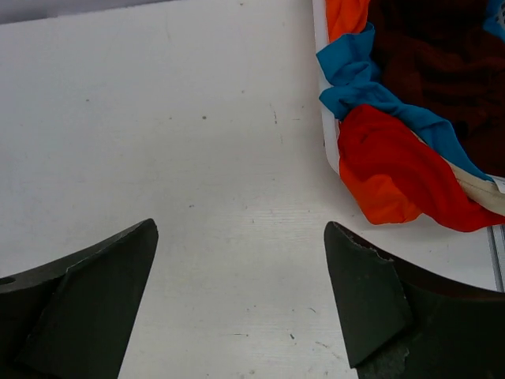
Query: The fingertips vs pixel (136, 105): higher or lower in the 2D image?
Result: Lower.
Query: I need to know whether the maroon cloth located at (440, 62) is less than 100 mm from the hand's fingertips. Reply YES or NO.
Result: NO.
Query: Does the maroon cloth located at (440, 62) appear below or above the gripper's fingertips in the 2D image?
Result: Above.
